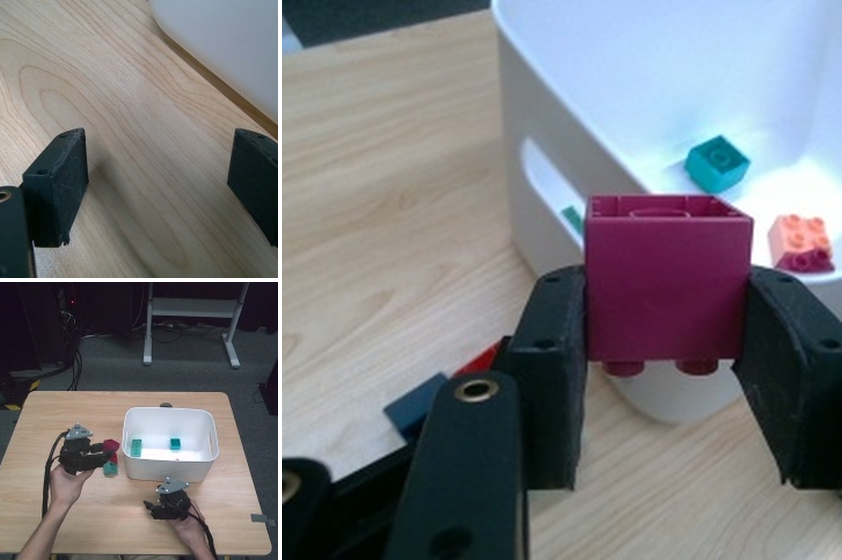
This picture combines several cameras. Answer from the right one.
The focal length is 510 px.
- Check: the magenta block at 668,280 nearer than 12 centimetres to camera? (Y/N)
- Y
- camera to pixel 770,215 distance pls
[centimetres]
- About 34.2 centimetres from the camera.
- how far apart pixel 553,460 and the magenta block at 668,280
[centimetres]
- Approximately 3.8 centimetres.
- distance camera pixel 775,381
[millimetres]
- I'd say 78 millimetres.
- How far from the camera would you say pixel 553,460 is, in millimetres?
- I'd say 75 millimetres.
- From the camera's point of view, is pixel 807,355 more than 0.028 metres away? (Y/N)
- Y
